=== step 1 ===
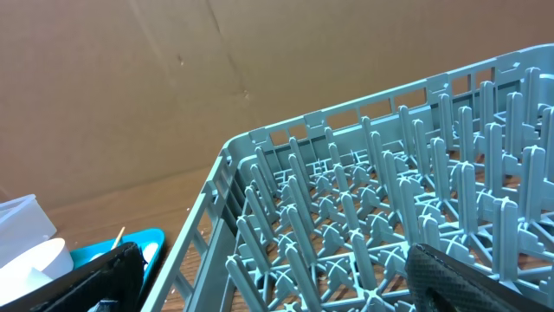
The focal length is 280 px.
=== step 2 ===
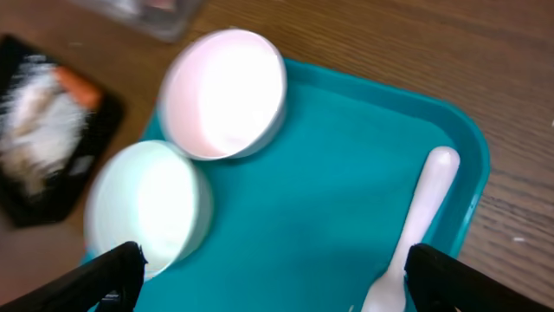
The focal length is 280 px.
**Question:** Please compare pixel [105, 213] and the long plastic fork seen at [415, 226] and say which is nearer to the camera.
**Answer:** That's the long plastic fork seen at [415, 226].

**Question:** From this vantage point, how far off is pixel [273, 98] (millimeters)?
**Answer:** I'd say 269 millimeters.

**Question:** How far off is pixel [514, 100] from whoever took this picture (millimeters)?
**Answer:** About 209 millimeters from the camera.

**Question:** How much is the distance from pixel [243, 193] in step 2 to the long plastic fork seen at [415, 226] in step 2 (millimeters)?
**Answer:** 147 millimeters

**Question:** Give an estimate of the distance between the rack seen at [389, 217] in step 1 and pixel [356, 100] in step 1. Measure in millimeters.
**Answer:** It's about 183 millimeters.

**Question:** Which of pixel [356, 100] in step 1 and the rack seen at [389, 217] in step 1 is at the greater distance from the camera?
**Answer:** Pixel [356, 100] in step 1, I'd say.

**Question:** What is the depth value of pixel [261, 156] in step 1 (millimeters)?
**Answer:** Roughly 438 millimeters.

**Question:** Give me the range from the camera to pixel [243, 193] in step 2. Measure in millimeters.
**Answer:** 266 millimeters or so.

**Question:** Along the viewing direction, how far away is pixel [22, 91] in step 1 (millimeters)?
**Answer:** The camera is 642 millimeters from pixel [22, 91] in step 1.

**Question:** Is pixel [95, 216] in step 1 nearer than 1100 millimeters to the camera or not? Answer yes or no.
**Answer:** Yes.

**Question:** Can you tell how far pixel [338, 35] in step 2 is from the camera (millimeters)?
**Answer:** 271 millimeters or so.

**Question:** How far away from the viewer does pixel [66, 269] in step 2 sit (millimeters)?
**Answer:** That's 326 millimeters.

